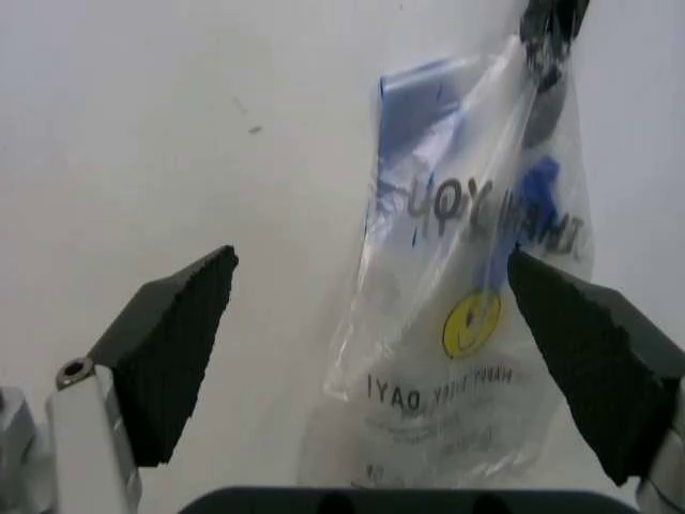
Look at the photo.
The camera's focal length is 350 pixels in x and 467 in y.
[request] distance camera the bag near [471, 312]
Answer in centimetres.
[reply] Around 31.2 cm
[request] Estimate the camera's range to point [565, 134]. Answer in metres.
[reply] Around 0.333 m
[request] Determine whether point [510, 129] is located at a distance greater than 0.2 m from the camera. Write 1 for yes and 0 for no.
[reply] 1
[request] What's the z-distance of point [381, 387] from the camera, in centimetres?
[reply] Around 30.1 cm
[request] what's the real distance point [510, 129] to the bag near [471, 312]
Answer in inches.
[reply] Around 4.9 in
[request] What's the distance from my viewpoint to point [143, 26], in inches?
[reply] Around 10.7 in
